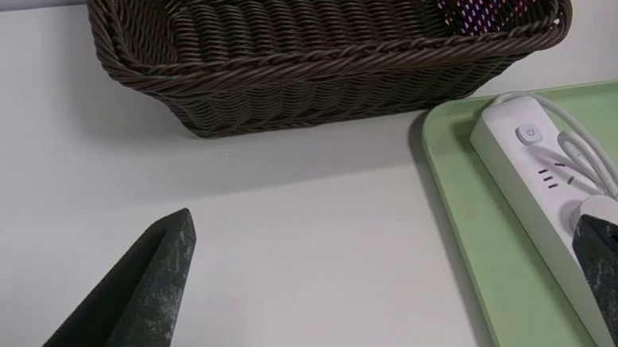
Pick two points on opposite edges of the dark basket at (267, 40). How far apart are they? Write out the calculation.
Physical size ≈ 27.4 cm
Edge pixels: (95, 45), (553, 45)
Size in the image = 553 − 95 = 458 px
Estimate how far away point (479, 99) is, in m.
0.402
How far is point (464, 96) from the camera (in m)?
0.408
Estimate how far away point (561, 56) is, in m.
0.453
